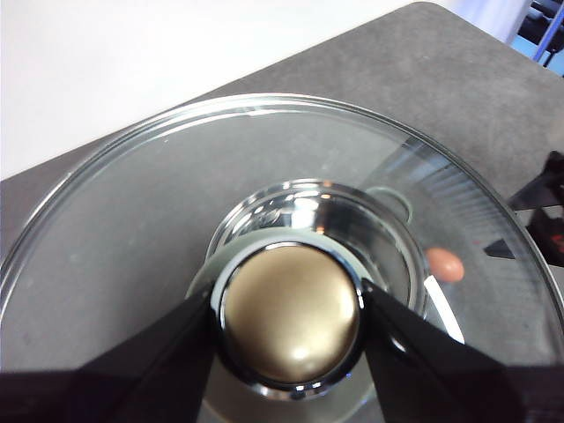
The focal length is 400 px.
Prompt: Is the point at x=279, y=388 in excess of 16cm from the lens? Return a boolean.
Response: false

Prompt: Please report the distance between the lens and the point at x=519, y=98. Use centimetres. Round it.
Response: about 79cm

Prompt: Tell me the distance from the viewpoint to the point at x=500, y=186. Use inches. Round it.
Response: about 26in

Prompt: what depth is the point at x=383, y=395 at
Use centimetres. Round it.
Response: about 10cm

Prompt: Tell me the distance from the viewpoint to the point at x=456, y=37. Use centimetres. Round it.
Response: about 91cm

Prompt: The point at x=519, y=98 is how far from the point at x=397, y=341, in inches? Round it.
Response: about 34in

